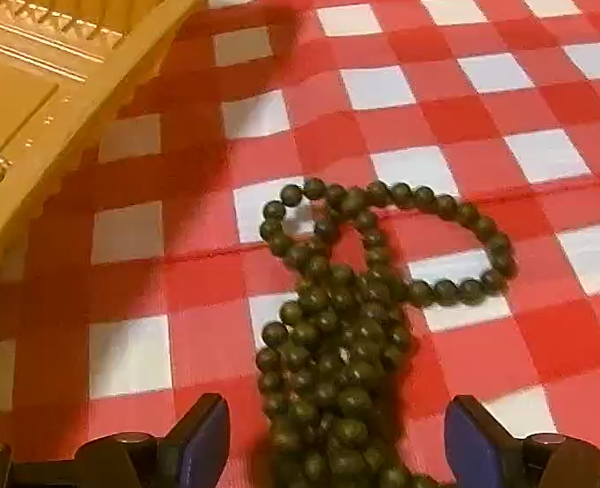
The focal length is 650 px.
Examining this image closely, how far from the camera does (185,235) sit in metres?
0.233

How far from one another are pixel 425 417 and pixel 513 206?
3.47 inches

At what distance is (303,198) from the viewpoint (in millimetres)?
237

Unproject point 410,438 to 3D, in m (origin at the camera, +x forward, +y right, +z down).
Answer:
(0.175, 0.030, 0.054)

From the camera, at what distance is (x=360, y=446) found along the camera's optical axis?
6.56 inches

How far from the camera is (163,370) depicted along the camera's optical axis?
0.650 ft

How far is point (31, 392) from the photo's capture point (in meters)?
0.195

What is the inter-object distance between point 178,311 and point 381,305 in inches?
2.60

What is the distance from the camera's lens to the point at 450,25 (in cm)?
30.2

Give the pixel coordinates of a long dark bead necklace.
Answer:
[339,337]

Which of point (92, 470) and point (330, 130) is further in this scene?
point (330, 130)

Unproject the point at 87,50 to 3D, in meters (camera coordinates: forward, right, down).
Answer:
(0.302, -0.106, -0.095)

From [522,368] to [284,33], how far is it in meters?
0.199

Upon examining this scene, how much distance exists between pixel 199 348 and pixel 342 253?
2.26 inches

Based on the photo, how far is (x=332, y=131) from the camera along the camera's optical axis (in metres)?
0.259

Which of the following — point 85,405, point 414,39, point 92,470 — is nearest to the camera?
point 92,470

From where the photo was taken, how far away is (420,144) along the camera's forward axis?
250 mm

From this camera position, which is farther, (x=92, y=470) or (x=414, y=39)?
(x=414, y=39)
